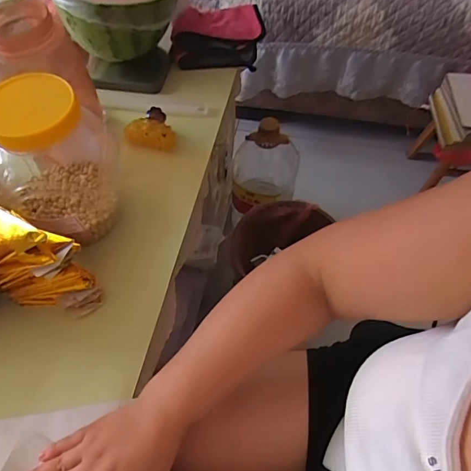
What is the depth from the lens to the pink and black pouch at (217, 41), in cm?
75.4
